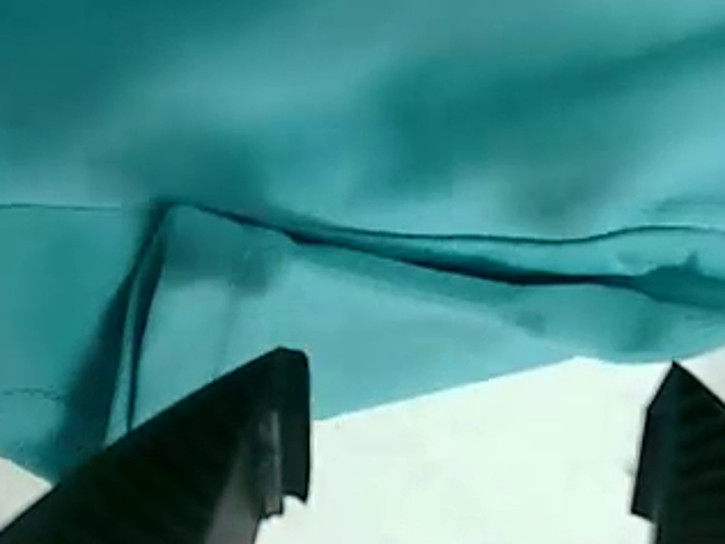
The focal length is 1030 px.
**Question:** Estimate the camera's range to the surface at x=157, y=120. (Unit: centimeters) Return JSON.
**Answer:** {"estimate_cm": 15}

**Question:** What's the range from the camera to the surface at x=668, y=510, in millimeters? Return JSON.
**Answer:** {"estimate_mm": 101}

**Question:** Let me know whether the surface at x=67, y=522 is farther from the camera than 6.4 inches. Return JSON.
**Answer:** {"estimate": false}

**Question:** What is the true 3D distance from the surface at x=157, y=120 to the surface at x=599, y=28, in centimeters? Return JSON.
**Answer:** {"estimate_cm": 6}

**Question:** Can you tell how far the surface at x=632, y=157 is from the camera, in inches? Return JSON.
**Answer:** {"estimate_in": 6}

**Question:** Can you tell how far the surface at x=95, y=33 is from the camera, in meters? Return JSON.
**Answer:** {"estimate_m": 0.14}

